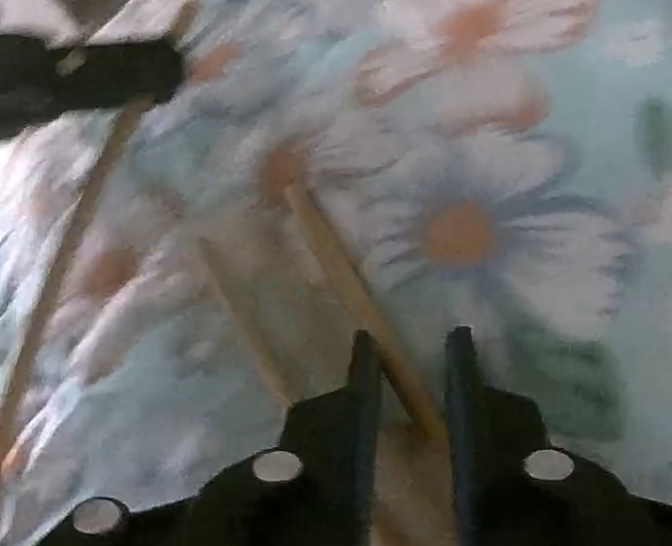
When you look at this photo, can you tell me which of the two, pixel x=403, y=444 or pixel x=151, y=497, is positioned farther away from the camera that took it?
pixel x=151, y=497

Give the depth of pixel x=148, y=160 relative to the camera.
about 19.6 cm

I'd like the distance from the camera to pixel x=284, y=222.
about 15.9 cm

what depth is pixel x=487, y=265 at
about 13.0 cm

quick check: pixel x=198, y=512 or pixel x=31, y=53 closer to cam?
pixel x=198, y=512

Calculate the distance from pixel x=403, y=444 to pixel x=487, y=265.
about 4.3 cm

